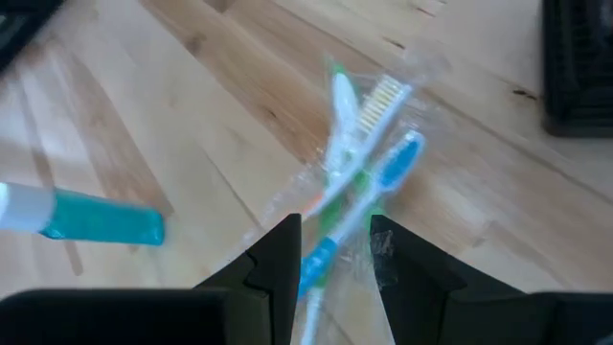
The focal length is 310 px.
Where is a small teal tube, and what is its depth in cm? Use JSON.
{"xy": [90, 218], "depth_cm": 17.4}
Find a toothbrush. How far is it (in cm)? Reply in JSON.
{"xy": [395, 167], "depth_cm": 15.0}
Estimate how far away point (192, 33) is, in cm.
28.1
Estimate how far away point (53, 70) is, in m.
0.371
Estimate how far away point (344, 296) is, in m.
0.156
